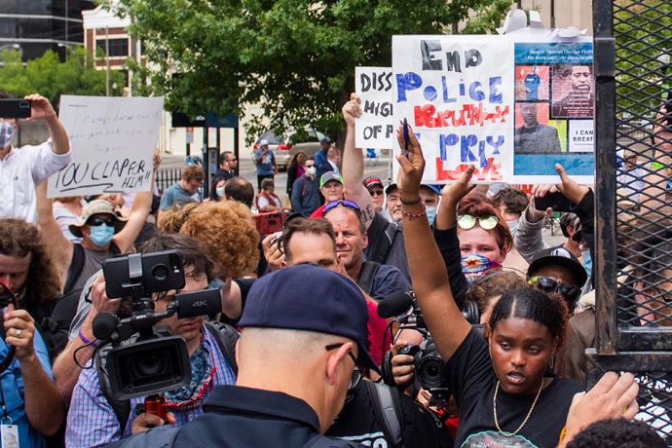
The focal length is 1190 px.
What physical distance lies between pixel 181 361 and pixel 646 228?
1.70m

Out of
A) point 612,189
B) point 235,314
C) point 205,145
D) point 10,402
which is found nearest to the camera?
point 612,189

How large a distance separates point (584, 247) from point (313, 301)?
4679mm

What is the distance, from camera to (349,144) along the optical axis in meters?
8.46

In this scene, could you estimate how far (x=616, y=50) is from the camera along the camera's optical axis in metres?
2.37

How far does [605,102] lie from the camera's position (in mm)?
2343

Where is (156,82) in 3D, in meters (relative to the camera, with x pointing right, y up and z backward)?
(-3.32, 2.66, -22.90)

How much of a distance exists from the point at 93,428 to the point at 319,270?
5.13 ft

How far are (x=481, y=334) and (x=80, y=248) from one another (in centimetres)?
306

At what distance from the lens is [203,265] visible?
15.9 ft

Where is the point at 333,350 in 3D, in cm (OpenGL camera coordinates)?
(0, -29, -273)

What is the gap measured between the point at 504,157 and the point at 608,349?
5.08 meters

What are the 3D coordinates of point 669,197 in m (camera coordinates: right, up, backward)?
(0.70, 0.06, -2.42)

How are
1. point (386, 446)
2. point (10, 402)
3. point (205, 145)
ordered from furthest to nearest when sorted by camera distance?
1. point (205, 145)
2. point (10, 402)
3. point (386, 446)

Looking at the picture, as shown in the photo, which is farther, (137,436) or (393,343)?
(393,343)

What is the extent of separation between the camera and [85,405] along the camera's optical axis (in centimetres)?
410

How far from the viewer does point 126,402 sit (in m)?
3.98

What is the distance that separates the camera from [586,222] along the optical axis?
6.09m

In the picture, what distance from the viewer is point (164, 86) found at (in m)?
22.9

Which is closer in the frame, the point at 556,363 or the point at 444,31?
the point at 556,363

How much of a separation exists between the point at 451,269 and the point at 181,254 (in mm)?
1047

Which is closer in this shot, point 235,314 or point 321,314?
point 321,314

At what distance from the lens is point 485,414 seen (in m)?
3.78
